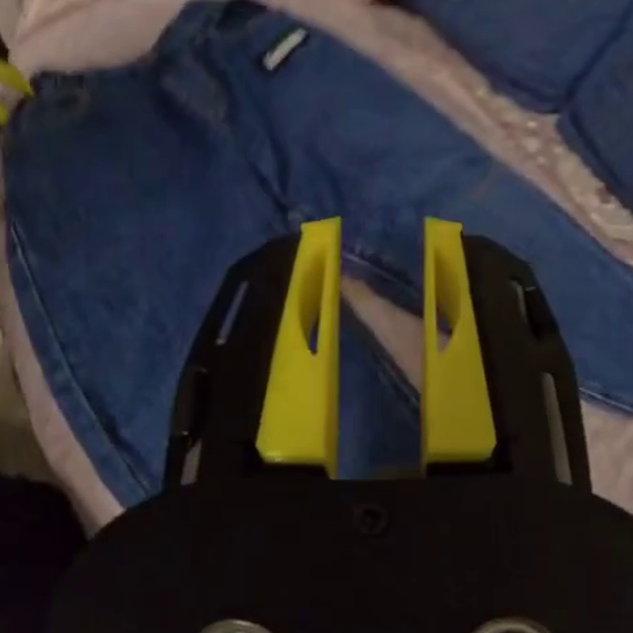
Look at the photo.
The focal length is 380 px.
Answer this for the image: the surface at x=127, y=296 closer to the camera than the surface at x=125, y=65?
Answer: Yes.
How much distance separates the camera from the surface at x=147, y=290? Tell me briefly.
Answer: Looks like 30.1 cm.
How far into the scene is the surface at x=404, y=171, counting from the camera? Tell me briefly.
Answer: 34.3 cm.
